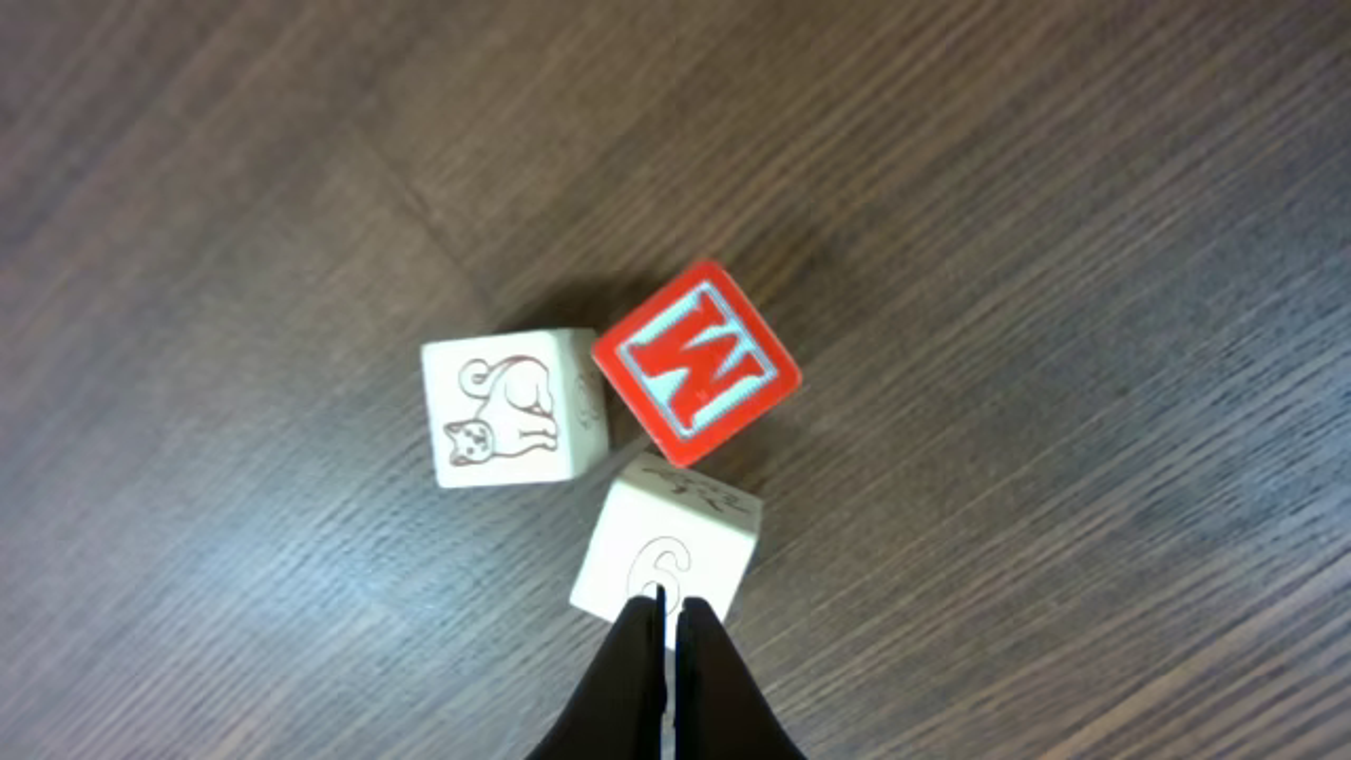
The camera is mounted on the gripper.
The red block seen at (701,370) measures 3.0 cm across.
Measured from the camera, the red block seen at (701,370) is 13.1 cm away.
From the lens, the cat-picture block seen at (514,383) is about 13.7 cm away.
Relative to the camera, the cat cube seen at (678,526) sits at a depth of 13.3 cm.
